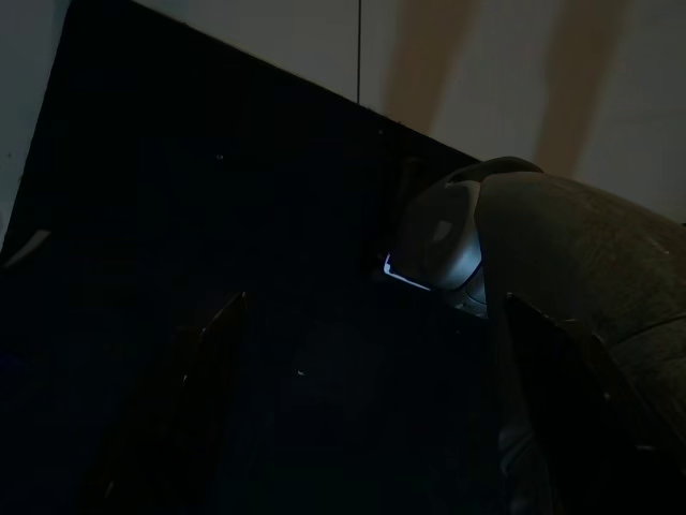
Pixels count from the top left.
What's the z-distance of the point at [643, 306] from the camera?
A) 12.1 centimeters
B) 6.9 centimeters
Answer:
A
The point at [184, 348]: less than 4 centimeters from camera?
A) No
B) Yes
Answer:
A
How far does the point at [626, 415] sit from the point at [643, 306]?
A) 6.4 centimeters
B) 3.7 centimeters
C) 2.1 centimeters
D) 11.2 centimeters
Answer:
A
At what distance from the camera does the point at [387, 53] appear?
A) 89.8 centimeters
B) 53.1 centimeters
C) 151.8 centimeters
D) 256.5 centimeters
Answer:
B
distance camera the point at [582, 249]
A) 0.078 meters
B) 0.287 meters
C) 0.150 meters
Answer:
C
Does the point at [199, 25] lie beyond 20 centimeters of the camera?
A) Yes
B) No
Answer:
A
